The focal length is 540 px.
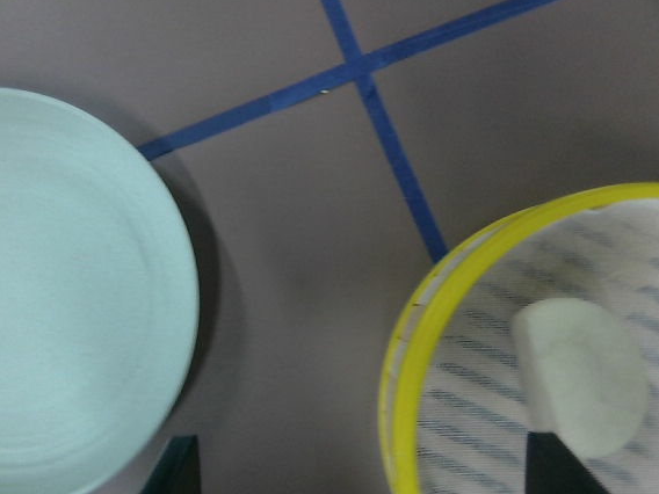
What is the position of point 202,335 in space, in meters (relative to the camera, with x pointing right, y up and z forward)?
(-0.064, -0.045, 0.271)

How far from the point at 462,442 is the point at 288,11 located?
0.233m

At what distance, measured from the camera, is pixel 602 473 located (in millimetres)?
235

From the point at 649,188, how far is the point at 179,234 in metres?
0.200

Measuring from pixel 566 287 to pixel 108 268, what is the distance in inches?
8.64

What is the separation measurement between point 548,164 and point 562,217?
0.075 m

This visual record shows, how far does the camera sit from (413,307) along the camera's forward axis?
0.257 meters

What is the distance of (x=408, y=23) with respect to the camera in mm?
287

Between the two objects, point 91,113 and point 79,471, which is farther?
point 91,113

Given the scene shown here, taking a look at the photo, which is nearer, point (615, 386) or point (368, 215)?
point (615, 386)

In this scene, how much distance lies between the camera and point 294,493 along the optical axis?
0.871 feet

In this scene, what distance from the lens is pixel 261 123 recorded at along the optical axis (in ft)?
0.923

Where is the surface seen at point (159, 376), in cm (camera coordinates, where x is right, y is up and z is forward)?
(-8.1, -6.2, 25.5)

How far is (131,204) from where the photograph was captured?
0.874ft

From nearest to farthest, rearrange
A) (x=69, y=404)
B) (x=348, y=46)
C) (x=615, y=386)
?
(x=615, y=386), (x=69, y=404), (x=348, y=46)

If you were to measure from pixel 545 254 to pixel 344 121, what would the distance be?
0.120m

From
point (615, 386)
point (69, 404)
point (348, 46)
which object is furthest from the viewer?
point (348, 46)

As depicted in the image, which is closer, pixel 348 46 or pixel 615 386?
pixel 615 386

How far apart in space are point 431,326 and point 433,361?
0.042 m

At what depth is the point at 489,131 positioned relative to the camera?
28.4cm

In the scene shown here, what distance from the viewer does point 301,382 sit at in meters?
0.270

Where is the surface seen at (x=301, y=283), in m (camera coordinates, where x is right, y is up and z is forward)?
(-0.015, -0.019, 0.274)

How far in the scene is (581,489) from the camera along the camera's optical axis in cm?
11.6
